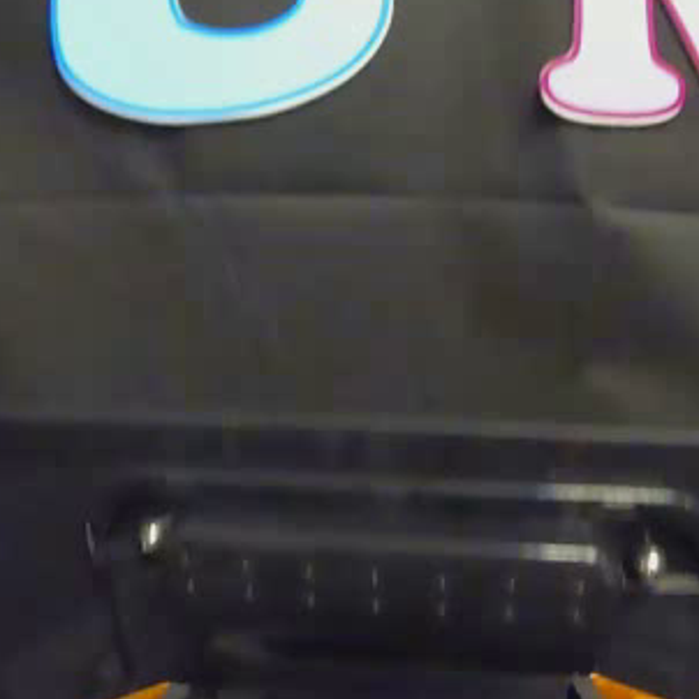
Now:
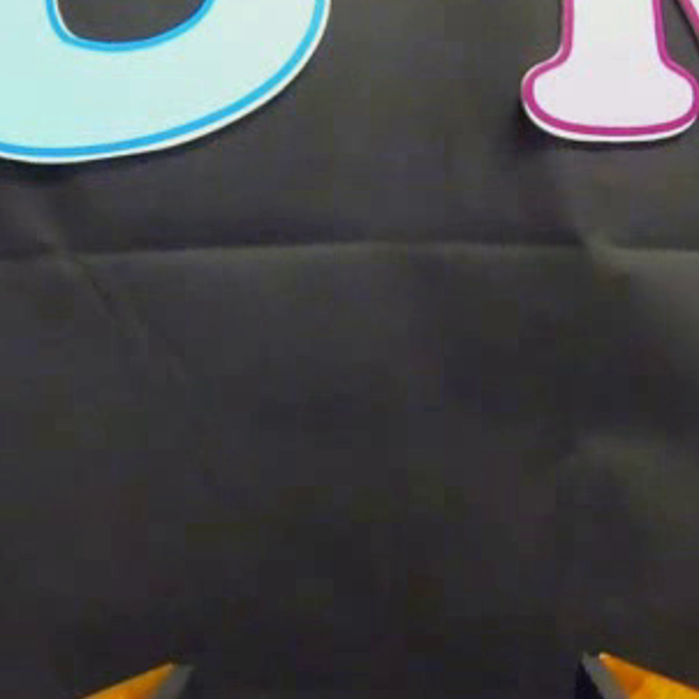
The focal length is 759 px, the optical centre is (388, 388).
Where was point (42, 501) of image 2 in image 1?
[123, 403]
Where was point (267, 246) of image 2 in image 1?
[333, 195]
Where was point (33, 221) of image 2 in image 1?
[145, 167]
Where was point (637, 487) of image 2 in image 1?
[632, 415]
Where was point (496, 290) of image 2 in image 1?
[515, 238]
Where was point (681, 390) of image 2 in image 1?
[670, 331]
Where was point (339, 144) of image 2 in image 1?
[395, 118]
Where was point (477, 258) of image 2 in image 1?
[501, 211]
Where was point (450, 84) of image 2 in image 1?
[483, 73]
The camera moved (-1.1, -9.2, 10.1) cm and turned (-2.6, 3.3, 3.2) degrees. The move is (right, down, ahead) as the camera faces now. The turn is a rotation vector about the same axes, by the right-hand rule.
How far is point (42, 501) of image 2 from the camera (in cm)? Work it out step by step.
In image 1: (123, 403)
Lens distortion: too large to triangulate
Depth ≈ 50.1 cm
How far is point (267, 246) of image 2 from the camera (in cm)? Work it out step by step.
In image 1: (333, 195)
Lens distortion: too large to triangulate
Depth ≈ 45.1 cm
